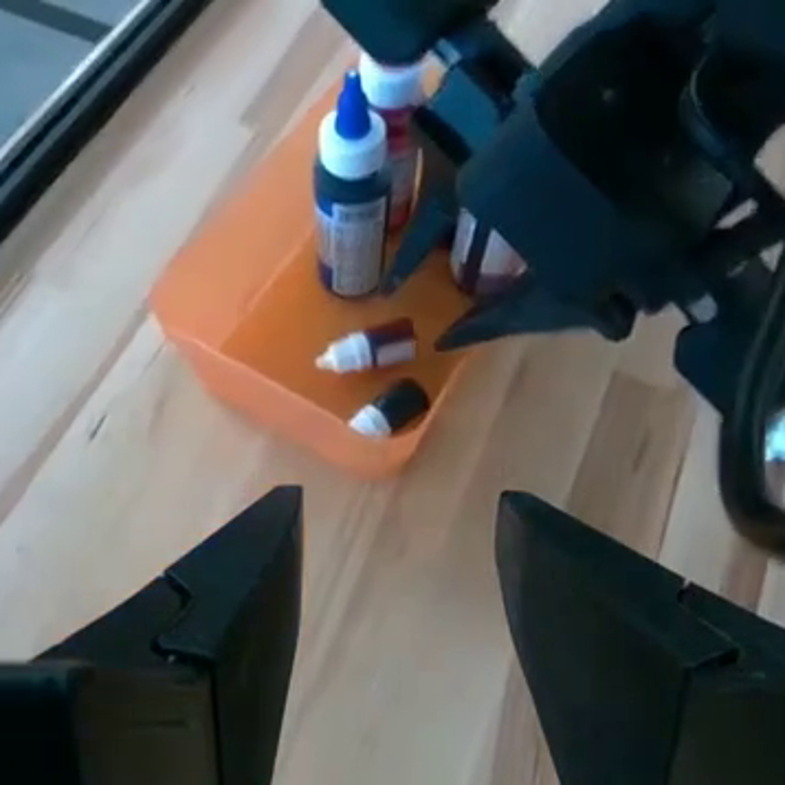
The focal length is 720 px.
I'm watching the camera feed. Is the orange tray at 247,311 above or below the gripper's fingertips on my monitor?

The orange tray at 247,311 appears above the gripper's fingertips in the camera image.

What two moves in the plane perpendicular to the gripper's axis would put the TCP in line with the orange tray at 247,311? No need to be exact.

2 inches left, then 1 inch down.

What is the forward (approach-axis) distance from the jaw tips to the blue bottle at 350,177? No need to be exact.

8 inches.

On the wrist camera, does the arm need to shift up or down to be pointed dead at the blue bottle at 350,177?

Up.

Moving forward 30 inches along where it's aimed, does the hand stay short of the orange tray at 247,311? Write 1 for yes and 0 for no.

0

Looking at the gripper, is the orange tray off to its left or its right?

Left.

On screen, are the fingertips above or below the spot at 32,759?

In the image, the fingertips are above the spot at 32,759.

